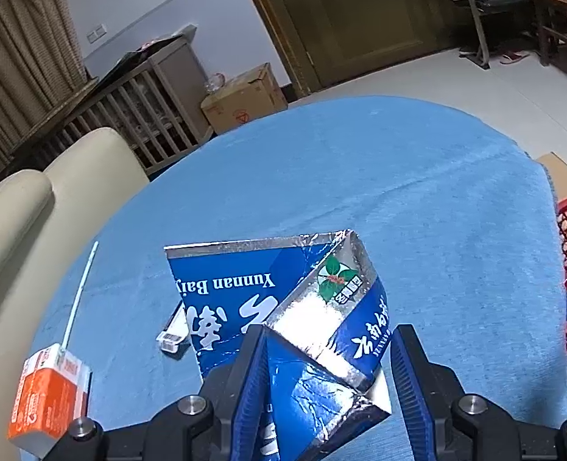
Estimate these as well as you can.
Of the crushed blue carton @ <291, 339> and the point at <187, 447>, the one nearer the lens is the point at <187, 447>.
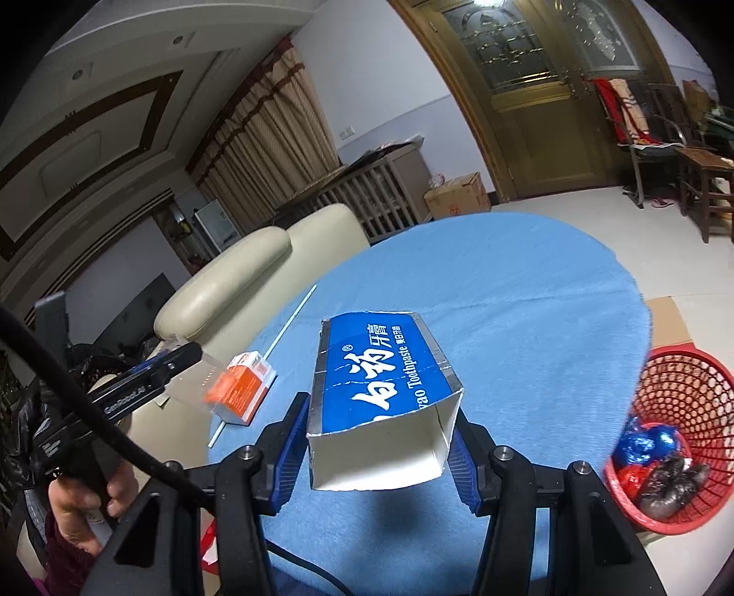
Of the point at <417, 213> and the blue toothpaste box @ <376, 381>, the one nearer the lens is the blue toothpaste box @ <376, 381>.
